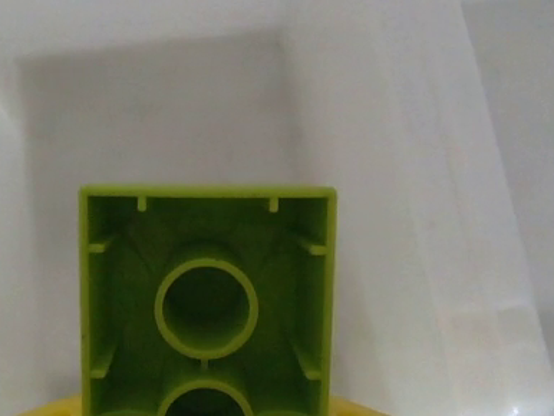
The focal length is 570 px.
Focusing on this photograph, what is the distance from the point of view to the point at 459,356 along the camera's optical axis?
0.121 meters

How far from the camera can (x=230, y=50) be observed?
20.8 cm

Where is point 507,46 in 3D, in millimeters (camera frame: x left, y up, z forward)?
(-86, 61, 226)

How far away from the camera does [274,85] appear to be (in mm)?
209

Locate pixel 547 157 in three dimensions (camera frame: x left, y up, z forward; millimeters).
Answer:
(-97, 18, 220)

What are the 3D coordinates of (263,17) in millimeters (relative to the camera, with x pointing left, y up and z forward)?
(5, 66, 199)

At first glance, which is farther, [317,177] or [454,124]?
[317,177]

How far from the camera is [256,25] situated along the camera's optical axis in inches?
7.96

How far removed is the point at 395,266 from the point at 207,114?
0.311 feet

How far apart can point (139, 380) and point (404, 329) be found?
0.080 meters

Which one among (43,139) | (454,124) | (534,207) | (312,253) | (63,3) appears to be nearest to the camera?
(312,253)

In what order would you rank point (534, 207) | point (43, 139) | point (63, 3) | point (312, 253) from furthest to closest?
point (534, 207)
point (43, 139)
point (63, 3)
point (312, 253)

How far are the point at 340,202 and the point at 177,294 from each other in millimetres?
101

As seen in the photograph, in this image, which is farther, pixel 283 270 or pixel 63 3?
pixel 63 3

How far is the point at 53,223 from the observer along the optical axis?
0.186 m

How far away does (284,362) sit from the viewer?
0.269 ft

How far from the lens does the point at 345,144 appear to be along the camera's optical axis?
16.4cm

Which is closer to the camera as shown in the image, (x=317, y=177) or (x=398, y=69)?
(x=398, y=69)

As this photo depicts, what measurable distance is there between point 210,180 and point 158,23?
0.056 meters

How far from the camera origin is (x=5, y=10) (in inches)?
6.25

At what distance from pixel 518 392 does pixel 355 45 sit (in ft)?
0.287

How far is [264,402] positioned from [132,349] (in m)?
0.020

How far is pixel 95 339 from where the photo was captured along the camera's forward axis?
0.071 metres
